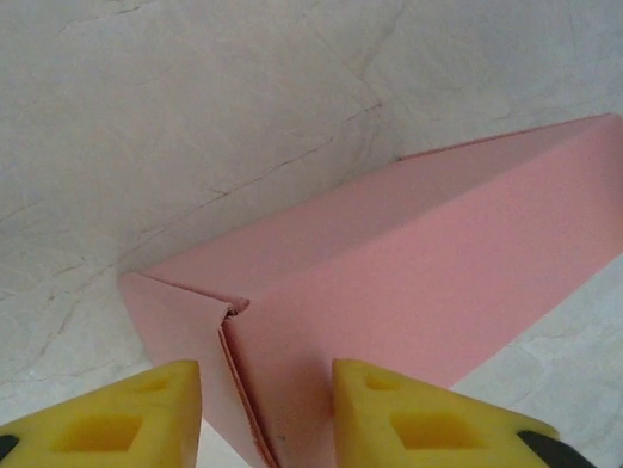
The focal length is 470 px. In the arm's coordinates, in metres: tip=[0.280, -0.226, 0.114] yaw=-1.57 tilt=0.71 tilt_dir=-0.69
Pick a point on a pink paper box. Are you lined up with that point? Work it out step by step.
Pink paper box: pixel (411, 270)
Going straight down, the gripper lands at: (263, 386)
Gap right in the image ≈ 0.036 m
Gap up in the image ≈ 0.021 m
Image right, in the arm's axes = (cos(yaw), sin(yaw)) = (cos(-1.57), sin(-1.57)) = (0.001, -1.000)
Image up, in the arm's axes = (-sin(yaw), cos(yaw)) = (1.000, 0.001)
Move = gap right · image right + gap up · image up = 0.036 · (0.001, -1.000) + 0.021 · (1.000, 0.001) = (0.021, -0.036) m
Target = tip + move = (0.280, -0.226) + (0.021, -0.036) = (0.301, -0.262) m
Distance to move = √(0.021² + (-0.036)²) = 0.042 m
Lined up (within 0.02 m)? 0.042 ≥ 0.02, so no
